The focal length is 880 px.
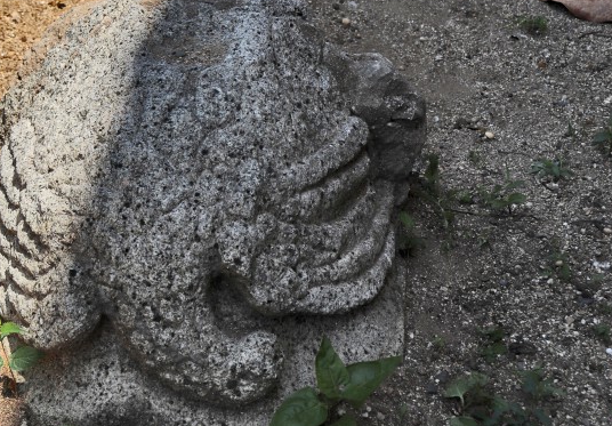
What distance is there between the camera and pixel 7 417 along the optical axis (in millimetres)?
2379

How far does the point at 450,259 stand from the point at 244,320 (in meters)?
0.85

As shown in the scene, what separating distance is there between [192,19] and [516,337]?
1.31 m

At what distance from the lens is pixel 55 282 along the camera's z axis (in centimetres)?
223

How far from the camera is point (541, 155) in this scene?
3183 millimetres

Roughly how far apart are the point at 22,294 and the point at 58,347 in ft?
0.63

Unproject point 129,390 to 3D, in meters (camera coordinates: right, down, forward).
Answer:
(-0.47, 0.47, 2.32)

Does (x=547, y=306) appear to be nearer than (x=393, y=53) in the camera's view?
Yes

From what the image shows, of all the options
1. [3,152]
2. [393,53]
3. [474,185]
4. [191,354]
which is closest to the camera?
[191,354]

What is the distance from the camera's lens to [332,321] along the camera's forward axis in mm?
2424

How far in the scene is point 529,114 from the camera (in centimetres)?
336

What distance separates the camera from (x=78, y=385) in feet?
7.71

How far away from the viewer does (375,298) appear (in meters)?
2.50

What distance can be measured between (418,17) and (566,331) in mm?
1725

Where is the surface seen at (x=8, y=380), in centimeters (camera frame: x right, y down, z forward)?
(-84, 47, 245)

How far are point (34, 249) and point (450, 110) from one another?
1770 mm

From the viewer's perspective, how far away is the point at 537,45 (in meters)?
3.64

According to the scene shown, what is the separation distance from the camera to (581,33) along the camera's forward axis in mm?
3665

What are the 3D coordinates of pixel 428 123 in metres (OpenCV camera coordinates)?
(0.46, -0.34, 3.36)

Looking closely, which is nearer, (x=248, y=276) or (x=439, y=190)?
(x=248, y=276)

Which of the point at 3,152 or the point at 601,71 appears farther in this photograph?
the point at 601,71

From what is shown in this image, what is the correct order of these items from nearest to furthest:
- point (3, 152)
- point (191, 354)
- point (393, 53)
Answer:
point (191, 354) → point (3, 152) → point (393, 53)

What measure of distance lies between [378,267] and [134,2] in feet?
3.44
